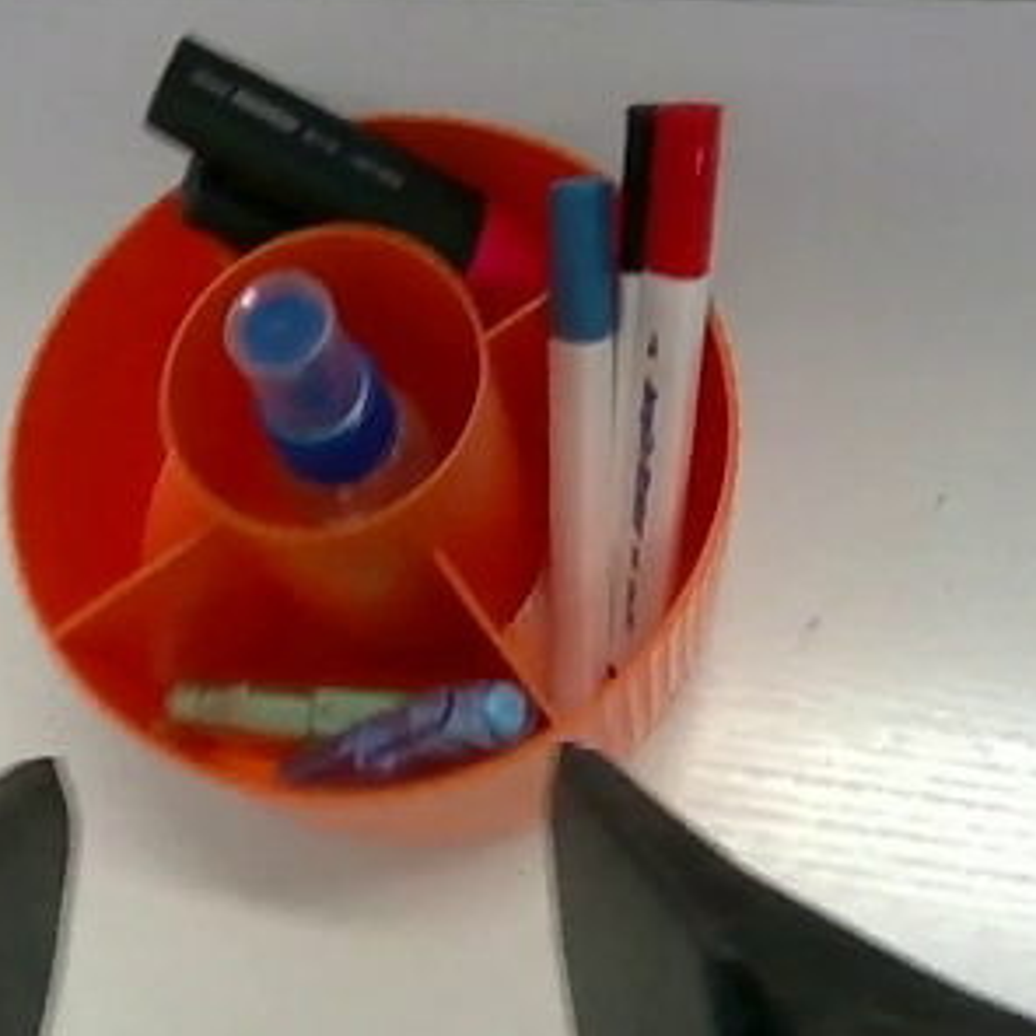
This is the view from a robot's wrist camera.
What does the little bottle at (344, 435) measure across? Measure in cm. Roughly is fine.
The little bottle at (344, 435) has a width of 2 centimeters.
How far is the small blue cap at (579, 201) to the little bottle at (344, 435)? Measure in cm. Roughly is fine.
The small blue cap at (579, 201) and the little bottle at (344, 435) sit about 6 centimeters from each other.
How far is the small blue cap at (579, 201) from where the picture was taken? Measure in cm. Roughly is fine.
The camera depth at the small blue cap at (579, 201) is 24 centimeters.
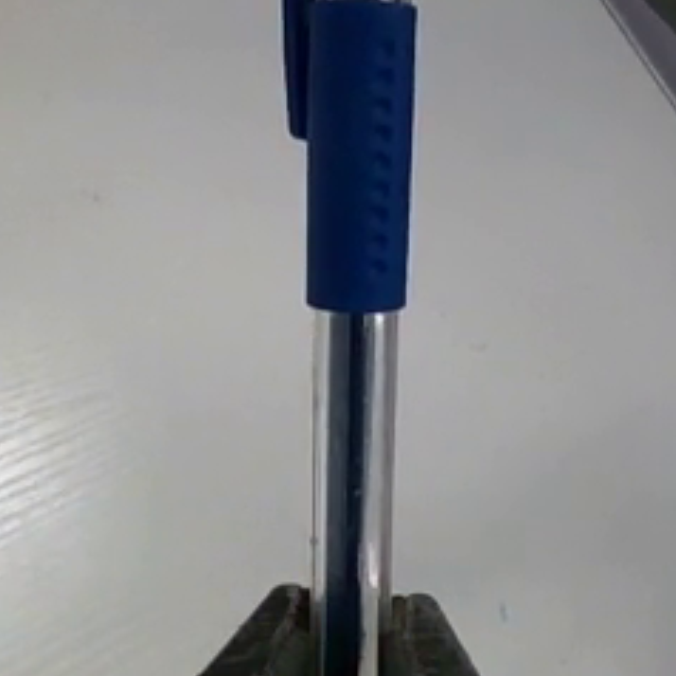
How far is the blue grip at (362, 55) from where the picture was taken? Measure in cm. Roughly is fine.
The camera depth at the blue grip at (362, 55) is 10 centimeters.
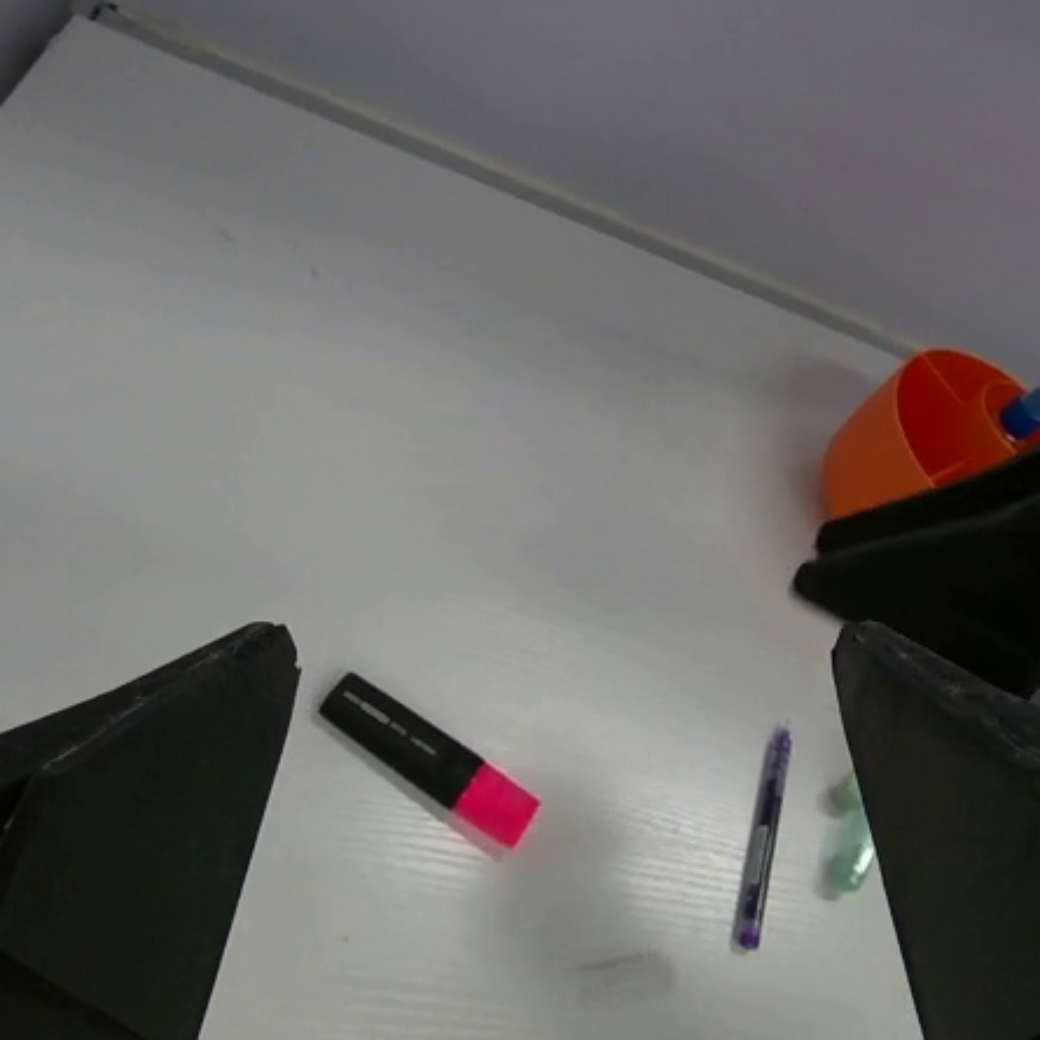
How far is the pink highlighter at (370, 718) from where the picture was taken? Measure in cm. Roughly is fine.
The camera depth at the pink highlighter at (370, 718) is 39 centimeters.
